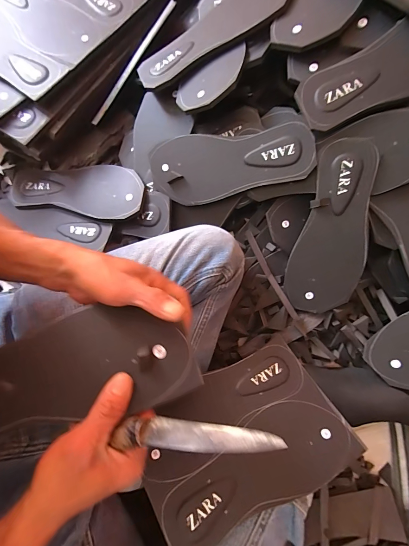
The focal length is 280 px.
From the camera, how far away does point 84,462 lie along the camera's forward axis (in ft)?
0.684

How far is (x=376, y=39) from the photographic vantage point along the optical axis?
0.355 m

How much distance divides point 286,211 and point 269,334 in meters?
0.195

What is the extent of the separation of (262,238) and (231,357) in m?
0.199

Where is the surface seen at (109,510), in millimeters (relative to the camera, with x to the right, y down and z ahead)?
(-114, 286, 340)

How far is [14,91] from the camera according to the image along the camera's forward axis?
0.458 meters

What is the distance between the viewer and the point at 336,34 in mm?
363

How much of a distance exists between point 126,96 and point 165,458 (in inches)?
22.26

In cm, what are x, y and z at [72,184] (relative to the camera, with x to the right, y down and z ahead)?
(-23.3, -15.6, 49.7)

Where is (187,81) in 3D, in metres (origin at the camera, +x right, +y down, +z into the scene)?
(-0.026, -0.297, 0.436)

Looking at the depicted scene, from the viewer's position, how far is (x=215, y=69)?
1.382 ft

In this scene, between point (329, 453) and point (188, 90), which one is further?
point (188, 90)

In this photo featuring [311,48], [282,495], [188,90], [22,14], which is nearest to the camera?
[282,495]

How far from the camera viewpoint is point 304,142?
388 mm

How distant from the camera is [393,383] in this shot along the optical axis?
15.39 inches

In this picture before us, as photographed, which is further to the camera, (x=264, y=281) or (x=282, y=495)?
(x=264, y=281)

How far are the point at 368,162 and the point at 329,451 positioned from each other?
37.5 cm

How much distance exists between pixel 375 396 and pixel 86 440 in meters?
0.374

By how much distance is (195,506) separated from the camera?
0.333 metres

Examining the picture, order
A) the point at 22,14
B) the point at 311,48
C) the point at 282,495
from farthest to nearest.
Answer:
the point at 22,14
the point at 311,48
the point at 282,495

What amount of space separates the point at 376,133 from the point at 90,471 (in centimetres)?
47.8

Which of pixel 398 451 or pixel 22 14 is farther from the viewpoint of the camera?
pixel 22 14

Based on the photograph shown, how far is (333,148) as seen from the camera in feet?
1.258
